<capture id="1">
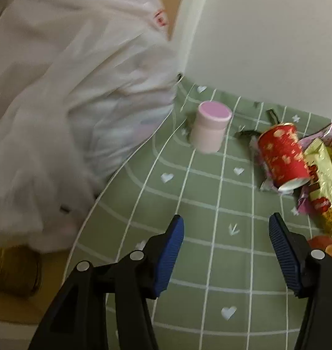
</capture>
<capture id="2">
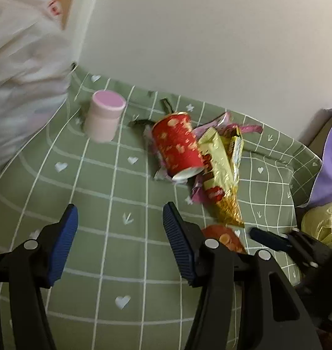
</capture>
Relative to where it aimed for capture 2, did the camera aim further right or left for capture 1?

left

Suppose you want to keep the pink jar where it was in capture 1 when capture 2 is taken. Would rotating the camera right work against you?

yes

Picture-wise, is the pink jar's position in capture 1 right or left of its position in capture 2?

right

